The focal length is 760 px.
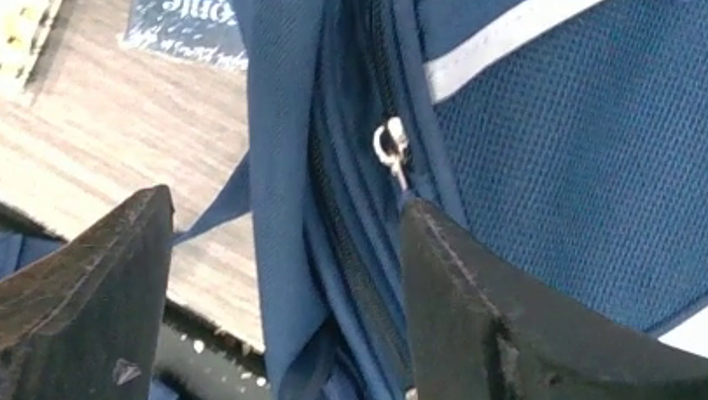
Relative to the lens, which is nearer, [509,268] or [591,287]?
[509,268]

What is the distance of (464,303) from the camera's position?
9.5 cm

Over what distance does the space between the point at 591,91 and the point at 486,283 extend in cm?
11.7

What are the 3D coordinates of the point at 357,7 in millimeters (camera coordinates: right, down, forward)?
(1, -45, 172)

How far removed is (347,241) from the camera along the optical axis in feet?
0.667

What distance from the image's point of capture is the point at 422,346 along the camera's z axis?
119mm

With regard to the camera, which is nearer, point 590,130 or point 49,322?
point 49,322

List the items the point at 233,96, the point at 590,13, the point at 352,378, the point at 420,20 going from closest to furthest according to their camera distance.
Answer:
1. the point at 420,20
2. the point at 590,13
3. the point at 352,378
4. the point at 233,96

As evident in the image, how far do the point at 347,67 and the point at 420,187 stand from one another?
34mm

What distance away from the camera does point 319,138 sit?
18.7 cm

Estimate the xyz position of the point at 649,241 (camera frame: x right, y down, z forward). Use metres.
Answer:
(0.081, 0.011, 0.216)

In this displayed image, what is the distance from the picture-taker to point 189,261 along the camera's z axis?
0.324 metres

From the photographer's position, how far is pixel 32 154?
0.319 m

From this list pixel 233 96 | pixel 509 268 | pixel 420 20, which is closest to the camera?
pixel 509 268

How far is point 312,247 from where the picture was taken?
0.680 ft

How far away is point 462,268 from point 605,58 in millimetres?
117

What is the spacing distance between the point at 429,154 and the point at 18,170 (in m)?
0.217

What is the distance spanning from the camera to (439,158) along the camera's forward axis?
18.0 cm

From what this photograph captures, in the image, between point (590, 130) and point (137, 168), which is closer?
point (590, 130)

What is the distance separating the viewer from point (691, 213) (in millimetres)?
218

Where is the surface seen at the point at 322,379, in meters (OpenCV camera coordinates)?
(-0.009, 0.050, 0.219)

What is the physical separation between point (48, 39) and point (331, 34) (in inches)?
7.50

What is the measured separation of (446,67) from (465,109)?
0.016 m
